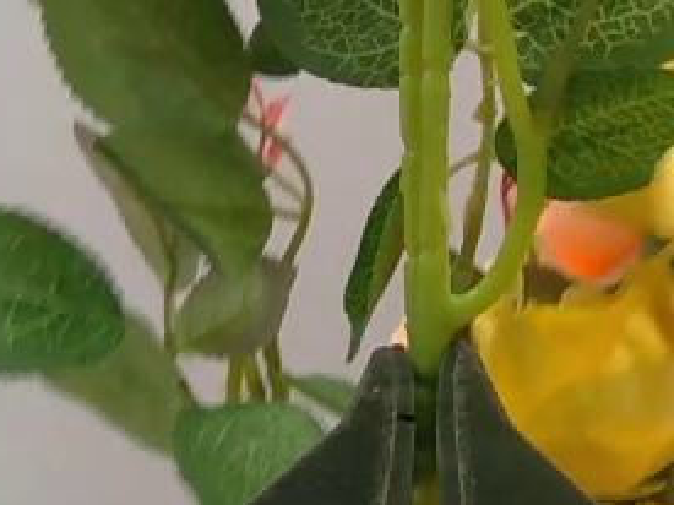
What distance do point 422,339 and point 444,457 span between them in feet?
0.122

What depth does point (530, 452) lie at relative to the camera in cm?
9.9

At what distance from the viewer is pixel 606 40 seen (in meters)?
0.119

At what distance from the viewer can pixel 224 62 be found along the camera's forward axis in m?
0.177

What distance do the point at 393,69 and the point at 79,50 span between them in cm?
5.8

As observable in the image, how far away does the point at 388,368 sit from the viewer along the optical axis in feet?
0.434

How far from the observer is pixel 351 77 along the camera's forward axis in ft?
0.488

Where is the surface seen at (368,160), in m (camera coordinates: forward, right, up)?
(0.538, 0.019, 0.051)

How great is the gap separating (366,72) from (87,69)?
5.3 centimetres

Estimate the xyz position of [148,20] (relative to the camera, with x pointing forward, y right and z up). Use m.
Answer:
(0.169, -0.032, 0.040)

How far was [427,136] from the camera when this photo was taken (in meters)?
0.131

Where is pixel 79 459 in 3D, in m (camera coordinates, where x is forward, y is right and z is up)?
(0.606, -0.155, -0.126)

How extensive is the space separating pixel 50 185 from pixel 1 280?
428 millimetres

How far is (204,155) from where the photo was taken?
180 mm

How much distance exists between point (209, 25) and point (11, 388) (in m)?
0.481

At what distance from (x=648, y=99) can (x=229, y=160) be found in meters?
0.082

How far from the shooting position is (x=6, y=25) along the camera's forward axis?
1.853 feet

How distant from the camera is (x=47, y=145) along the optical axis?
57.3 cm
